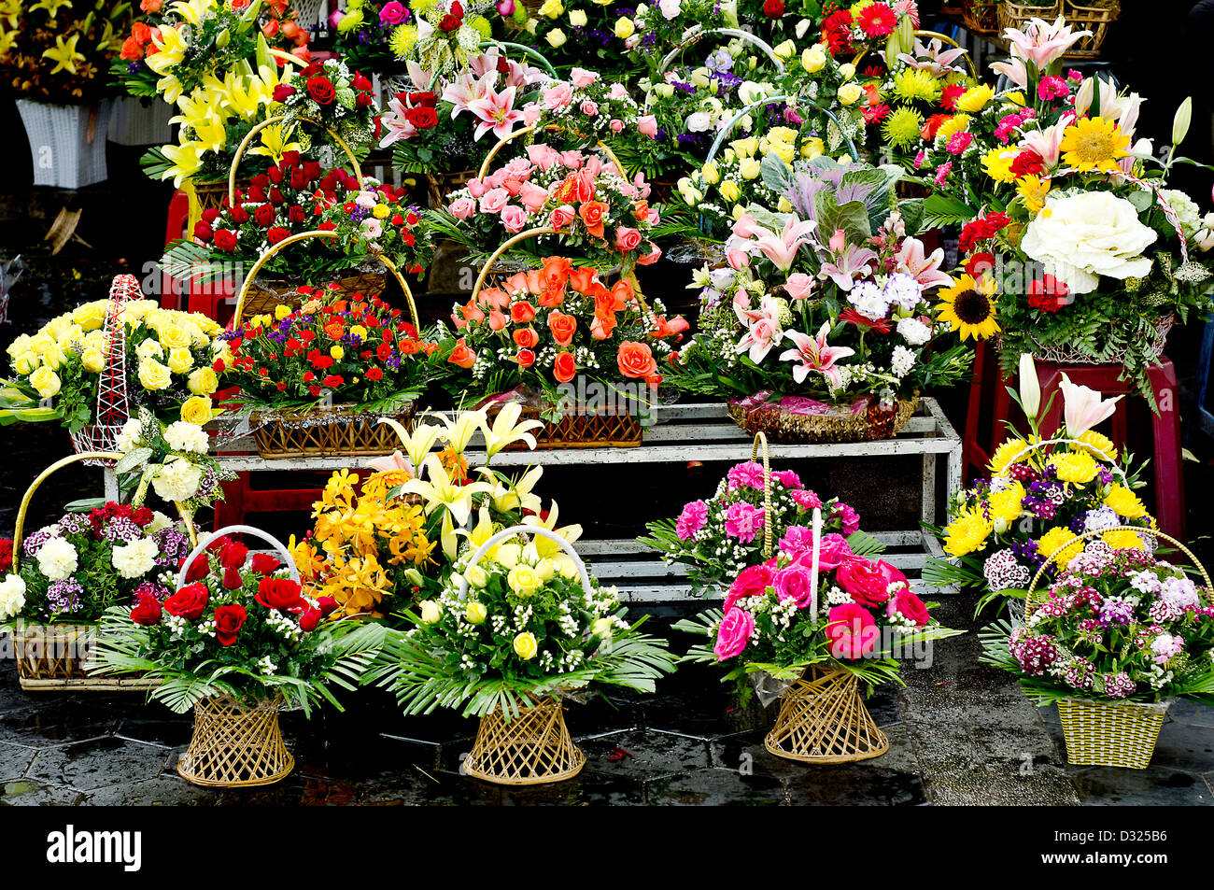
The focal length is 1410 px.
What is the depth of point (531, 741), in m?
3.432
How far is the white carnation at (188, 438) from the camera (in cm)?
379.9
